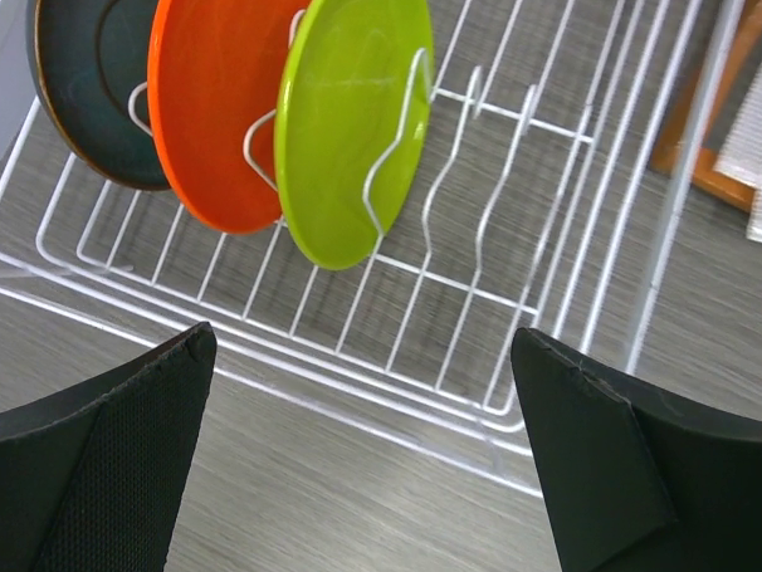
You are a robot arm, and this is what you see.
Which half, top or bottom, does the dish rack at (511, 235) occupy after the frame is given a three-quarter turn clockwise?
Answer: top
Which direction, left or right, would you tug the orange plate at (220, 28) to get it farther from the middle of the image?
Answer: left
